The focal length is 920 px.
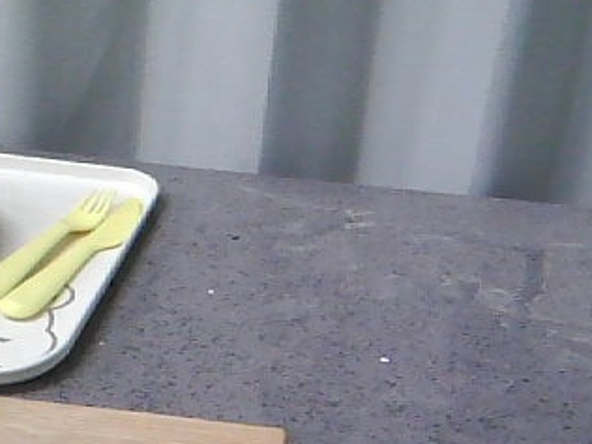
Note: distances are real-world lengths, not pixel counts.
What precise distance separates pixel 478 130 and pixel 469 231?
0.10 m

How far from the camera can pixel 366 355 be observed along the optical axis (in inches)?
19.82

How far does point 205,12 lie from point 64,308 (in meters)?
0.29

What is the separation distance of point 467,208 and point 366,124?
0.11 metres

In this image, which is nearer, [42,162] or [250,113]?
[42,162]

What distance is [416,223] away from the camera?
2.192ft

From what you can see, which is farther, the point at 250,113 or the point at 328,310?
the point at 250,113

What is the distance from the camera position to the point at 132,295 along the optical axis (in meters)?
0.54

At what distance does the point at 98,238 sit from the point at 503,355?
0.26m

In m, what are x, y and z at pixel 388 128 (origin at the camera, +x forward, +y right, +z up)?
(0.735, 0.073, 0.074)

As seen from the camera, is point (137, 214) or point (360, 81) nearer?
point (137, 214)

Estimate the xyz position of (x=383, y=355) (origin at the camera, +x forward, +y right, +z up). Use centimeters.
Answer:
(50.5, 4.8, -7.3)

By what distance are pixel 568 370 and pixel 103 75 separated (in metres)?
0.44

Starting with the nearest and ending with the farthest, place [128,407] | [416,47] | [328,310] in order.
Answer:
[128,407], [328,310], [416,47]

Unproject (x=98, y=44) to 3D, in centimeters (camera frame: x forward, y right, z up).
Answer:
(74.2, -15.6, 14.0)

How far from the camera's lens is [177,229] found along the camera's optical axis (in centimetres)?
62.6

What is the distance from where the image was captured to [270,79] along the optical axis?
71.9 cm

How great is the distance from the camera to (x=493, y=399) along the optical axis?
473 millimetres

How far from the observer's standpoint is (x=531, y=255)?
0.63 meters

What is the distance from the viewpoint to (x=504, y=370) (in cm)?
50.0

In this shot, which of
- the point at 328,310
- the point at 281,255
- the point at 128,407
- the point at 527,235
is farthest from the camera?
the point at 527,235

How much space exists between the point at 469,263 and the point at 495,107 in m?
0.15

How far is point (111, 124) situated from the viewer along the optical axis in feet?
2.52
